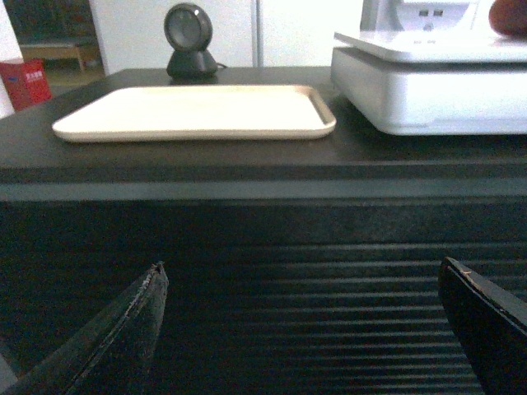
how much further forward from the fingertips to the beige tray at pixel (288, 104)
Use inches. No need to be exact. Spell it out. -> sixteen inches
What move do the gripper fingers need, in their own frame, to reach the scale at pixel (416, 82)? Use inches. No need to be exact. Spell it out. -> five inches to the right / one inch up / nine inches forward
